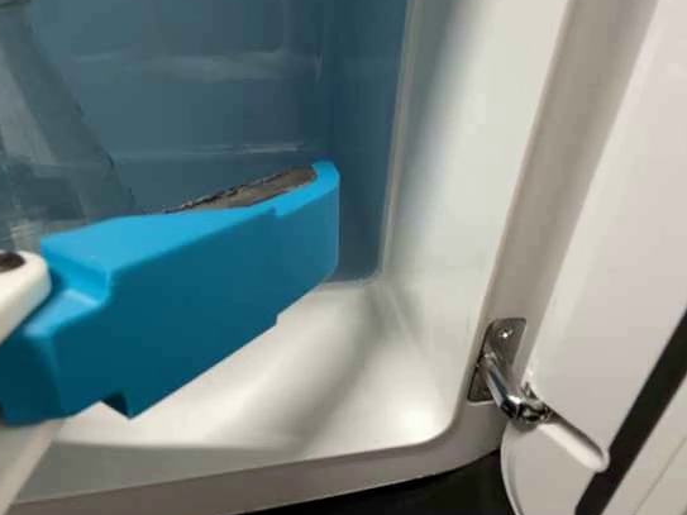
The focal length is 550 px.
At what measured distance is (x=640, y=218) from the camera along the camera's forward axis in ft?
0.373

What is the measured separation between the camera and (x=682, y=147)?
0.103 metres

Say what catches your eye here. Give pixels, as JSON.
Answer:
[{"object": "clear glass flask", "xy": [17, 105]}]

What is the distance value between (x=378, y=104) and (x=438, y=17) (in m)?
0.061

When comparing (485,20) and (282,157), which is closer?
(485,20)

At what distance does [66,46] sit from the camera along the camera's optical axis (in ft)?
0.912

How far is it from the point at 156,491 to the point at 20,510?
37mm

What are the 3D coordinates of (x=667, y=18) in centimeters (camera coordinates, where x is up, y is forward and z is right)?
(4.3, 9.9, 5.8)

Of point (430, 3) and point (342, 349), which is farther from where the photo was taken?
point (342, 349)

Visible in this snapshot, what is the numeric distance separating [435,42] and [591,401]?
105 mm

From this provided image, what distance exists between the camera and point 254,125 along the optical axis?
0.323 m

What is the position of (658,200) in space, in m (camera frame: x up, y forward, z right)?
(0.011, 0.110, 0.062)

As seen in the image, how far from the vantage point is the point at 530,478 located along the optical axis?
163 millimetres

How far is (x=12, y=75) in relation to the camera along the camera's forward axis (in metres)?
0.183

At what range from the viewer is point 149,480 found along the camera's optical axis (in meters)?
0.166

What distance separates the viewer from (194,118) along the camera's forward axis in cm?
31.2

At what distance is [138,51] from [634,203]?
25.7cm

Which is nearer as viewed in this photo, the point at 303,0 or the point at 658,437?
the point at 658,437
